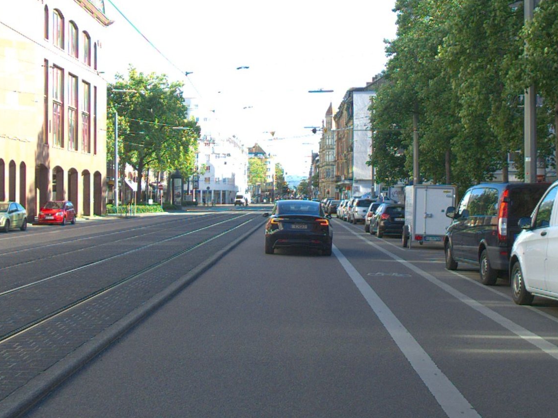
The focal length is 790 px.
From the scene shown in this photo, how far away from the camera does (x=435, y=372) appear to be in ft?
23.9

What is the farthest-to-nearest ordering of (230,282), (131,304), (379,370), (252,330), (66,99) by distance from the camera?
(66,99)
(230,282)
(131,304)
(252,330)
(379,370)

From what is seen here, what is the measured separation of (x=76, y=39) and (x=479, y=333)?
183ft

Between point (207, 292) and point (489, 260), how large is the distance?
5.43 metres

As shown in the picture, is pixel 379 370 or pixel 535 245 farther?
pixel 535 245

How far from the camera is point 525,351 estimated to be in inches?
334

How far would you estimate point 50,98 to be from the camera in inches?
2107

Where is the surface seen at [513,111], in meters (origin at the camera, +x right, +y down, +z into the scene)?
(9.28, -3.68, 31.55)

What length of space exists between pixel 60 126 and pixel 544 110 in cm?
3794

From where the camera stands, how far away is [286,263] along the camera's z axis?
19399 millimetres

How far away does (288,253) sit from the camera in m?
22.8

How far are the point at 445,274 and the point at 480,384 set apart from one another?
1083 cm

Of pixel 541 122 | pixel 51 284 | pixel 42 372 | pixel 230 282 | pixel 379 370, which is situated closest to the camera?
pixel 42 372

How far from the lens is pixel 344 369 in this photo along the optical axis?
7.35 m

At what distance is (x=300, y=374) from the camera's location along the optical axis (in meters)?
7.04

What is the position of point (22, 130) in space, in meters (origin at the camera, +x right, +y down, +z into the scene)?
(-16.03, -4.68, 49.18)

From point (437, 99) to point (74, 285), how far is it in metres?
31.7

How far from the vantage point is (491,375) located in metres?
7.21

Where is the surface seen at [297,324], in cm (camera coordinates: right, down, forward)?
(24, 137, 993)

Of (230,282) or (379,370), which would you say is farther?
(230,282)

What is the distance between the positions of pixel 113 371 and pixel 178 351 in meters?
1.03

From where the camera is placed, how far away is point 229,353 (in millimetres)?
7923
